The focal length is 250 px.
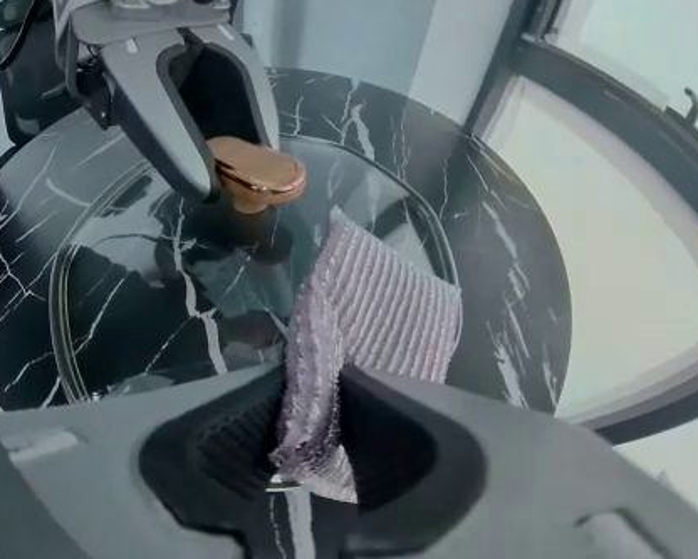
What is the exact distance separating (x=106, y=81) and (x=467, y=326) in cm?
25.9

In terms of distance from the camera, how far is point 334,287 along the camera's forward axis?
121mm

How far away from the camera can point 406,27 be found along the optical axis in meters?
0.380

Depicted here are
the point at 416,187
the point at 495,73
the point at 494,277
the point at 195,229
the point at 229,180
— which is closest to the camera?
the point at 229,180

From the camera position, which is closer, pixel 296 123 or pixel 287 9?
pixel 296 123

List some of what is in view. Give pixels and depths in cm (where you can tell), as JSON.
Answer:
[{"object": "cloth", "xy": [368, 309], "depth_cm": 12.4}, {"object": "knob", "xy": [254, 173], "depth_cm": 11.7}, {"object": "glass", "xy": [143, 296]}]

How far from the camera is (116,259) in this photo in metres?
0.140

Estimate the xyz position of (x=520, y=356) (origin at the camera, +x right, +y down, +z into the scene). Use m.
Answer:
(0.126, 0.059, 0.170)

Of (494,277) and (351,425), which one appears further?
(494,277)

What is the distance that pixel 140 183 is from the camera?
18.1 centimetres

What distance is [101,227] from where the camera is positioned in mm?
148

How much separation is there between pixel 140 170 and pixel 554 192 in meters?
0.871

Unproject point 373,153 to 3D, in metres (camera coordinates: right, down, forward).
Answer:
(0.032, -0.151, 0.282)

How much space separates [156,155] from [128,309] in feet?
0.326

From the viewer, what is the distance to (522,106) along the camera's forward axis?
53.2 cm

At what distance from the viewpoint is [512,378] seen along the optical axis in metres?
0.160

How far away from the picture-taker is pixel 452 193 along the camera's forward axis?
26.6cm

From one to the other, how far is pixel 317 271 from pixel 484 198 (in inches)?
9.85
